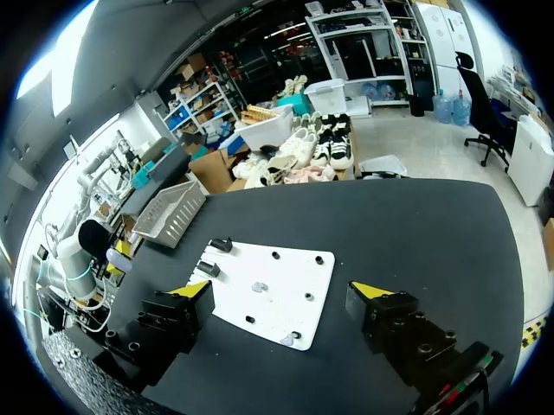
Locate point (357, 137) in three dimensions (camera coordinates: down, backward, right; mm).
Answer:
(-976, -1930, 936)

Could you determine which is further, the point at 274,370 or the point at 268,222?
the point at 268,222

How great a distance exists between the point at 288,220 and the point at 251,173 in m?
0.733

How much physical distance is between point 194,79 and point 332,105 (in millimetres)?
3293

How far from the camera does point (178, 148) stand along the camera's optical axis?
1.310 m

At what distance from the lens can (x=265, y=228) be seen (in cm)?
39.4

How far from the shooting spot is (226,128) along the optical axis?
3.265 m

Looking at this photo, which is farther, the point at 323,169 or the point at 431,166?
the point at 431,166

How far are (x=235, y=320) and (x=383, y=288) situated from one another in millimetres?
239

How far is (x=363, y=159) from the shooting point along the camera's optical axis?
5.318 feet

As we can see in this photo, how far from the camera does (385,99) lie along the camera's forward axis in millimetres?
2055

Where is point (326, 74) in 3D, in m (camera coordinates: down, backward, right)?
(-2.591, -2.499, 0.833)

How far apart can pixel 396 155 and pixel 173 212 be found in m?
1.867

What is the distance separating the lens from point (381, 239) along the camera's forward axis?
265mm

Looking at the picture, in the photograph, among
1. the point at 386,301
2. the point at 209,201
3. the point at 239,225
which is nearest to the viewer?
the point at 386,301

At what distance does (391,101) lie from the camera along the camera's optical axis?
1990mm

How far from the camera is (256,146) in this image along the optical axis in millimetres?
1310
